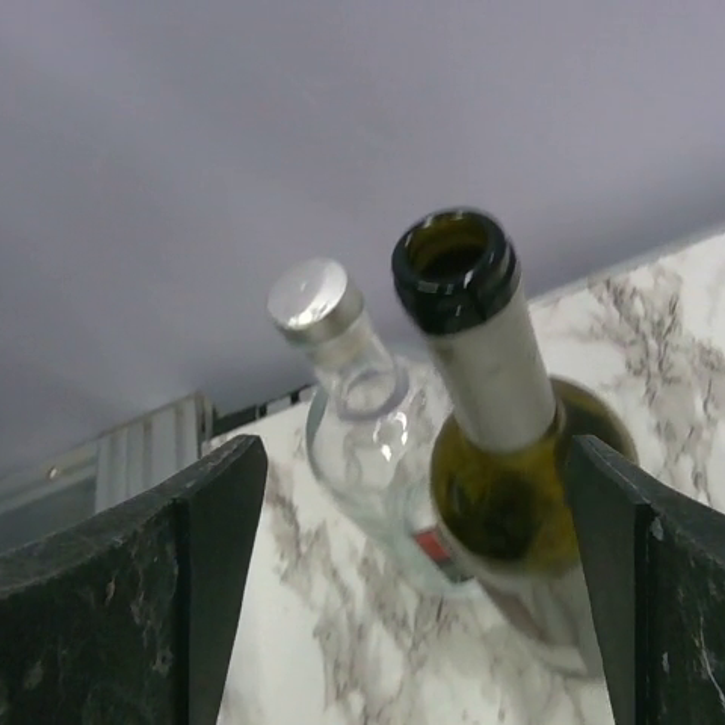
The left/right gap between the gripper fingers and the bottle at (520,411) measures 2.6cm right.
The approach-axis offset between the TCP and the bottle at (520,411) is 2.2cm.
